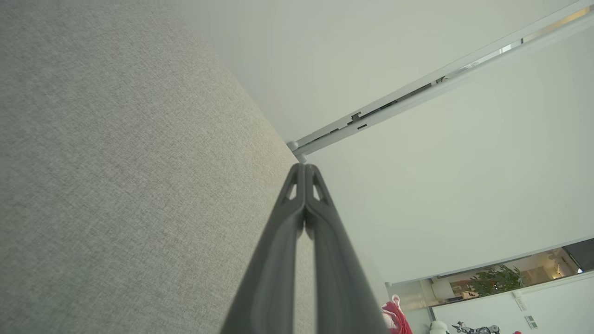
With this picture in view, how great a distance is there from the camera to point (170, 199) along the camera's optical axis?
19.6 cm

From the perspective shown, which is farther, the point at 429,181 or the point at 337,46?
the point at 429,181

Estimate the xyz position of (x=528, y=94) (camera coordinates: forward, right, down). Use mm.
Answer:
(686, 735, -206)

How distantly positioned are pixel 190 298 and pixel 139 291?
4.0 cm

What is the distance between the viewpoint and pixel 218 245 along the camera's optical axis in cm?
21.9

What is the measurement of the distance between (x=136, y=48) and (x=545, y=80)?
103.7cm

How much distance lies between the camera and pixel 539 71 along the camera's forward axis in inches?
25.36

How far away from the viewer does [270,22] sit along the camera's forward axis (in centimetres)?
65.7

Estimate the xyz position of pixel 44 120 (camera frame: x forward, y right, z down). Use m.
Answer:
(0.142, -0.169, -0.026)

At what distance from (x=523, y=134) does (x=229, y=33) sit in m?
1.05

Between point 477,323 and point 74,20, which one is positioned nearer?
point 74,20

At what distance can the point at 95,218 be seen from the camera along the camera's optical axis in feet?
0.48

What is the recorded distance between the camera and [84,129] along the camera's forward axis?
16.0cm

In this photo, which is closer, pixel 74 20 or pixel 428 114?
pixel 74 20

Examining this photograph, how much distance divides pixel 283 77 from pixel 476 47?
574 mm

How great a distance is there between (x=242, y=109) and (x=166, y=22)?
15.1cm

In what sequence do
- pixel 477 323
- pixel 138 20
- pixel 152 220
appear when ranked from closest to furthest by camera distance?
1. pixel 152 220
2. pixel 138 20
3. pixel 477 323

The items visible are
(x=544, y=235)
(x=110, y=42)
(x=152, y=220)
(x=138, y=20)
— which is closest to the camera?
(x=152, y=220)

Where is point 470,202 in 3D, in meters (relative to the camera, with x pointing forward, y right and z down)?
(0.945, 0.739, 0.187)

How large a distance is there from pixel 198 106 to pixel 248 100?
0.479 feet

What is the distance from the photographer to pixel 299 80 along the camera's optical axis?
2.444 feet

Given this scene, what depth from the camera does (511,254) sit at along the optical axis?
3.533 feet

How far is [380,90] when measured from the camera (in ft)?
2.41
